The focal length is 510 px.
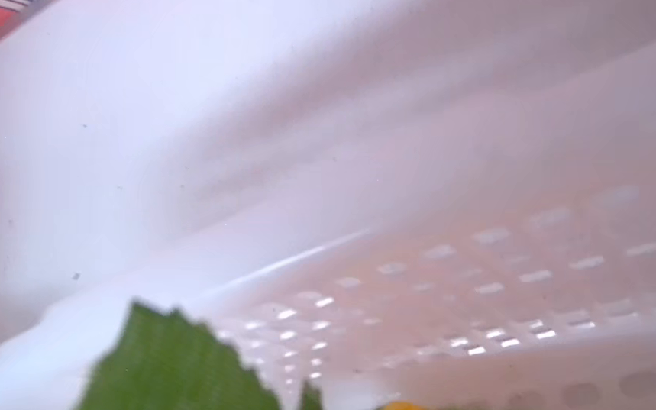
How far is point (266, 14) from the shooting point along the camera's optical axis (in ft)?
0.856

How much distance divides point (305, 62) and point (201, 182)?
0.270 ft

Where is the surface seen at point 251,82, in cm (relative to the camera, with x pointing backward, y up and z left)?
(-26.0, 6.0, 4.1)

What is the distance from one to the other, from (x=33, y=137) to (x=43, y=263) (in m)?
0.099

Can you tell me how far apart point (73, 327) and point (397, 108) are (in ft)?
0.469

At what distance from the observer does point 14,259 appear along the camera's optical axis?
0.366 metres

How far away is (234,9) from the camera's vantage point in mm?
274

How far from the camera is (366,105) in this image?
0.223 m

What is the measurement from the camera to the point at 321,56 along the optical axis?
0.239 meters

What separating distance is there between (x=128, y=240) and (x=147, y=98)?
0.271ft

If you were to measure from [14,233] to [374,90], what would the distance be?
30.7 cm

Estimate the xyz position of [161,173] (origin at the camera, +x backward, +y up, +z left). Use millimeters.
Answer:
(-289, 17, 98)

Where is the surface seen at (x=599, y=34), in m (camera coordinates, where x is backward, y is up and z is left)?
(-0.180, 0.054, -0.089)

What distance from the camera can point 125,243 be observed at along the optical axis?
299 millimetres

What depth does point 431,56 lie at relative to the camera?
21.0cm

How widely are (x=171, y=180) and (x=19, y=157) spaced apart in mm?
187

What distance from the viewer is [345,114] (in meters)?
0.227

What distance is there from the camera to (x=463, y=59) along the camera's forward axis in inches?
8.00
